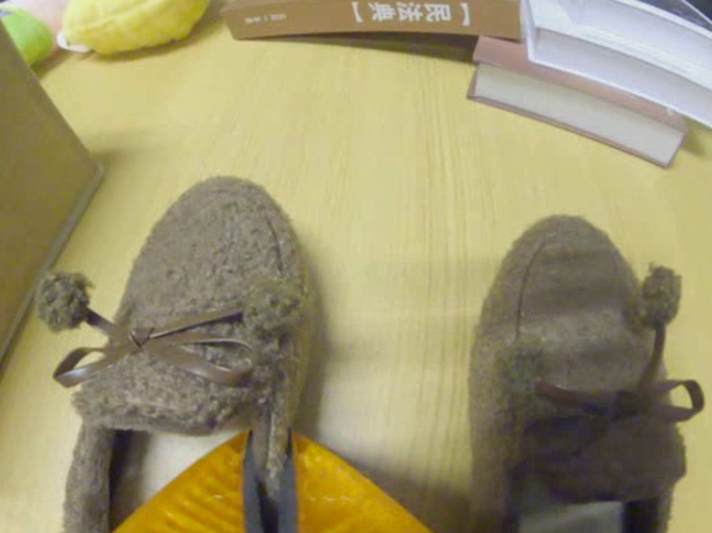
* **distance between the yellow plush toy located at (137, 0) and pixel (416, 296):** 15.3 in
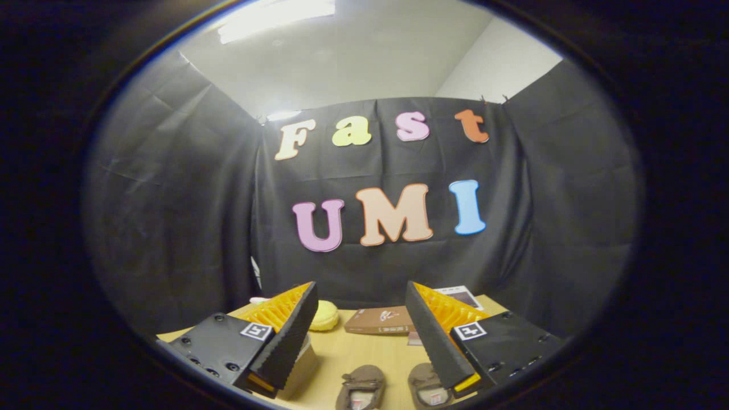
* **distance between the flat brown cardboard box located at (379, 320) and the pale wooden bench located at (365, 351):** 5.9 in
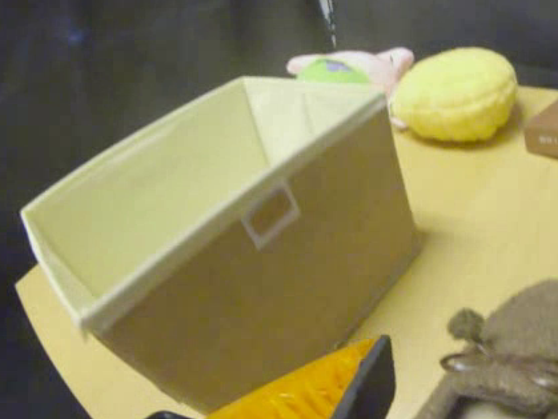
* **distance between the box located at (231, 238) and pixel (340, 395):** 6.3 in
